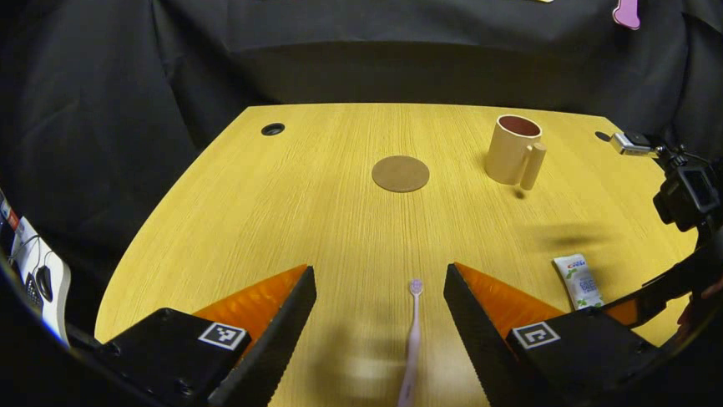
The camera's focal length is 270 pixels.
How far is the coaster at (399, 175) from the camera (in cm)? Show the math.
True span ≈ 9.6 cm
Opposite edges: (371, 174), (429, 174)
Apparent span = 429 - 371 = 58 px
Depth = focal length * true span / apparent span = 270 * 9.6 / 58 = 44.7 cm
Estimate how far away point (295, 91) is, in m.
0.69
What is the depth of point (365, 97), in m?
0.71
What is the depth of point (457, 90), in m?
0.69
